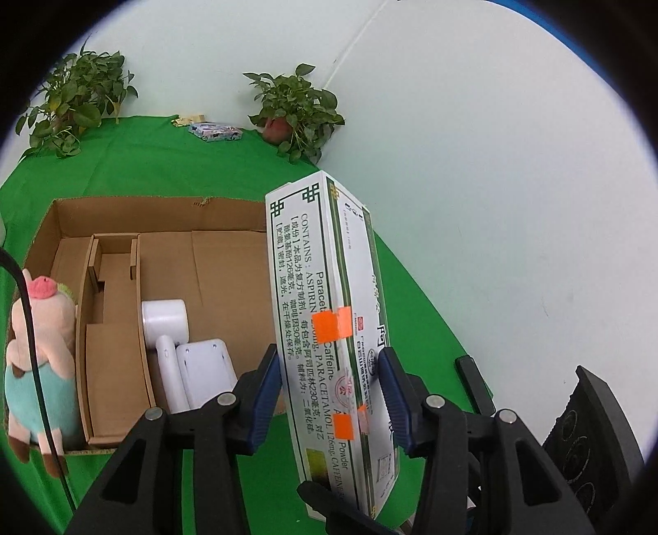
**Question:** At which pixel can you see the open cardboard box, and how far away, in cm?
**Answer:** column 214, row 255, 39.3 cm

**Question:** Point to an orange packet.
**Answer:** orange packet not found

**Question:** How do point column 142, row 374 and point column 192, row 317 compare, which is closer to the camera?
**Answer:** point column 142, row 374

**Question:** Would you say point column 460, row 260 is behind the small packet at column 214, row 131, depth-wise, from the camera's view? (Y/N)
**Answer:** N

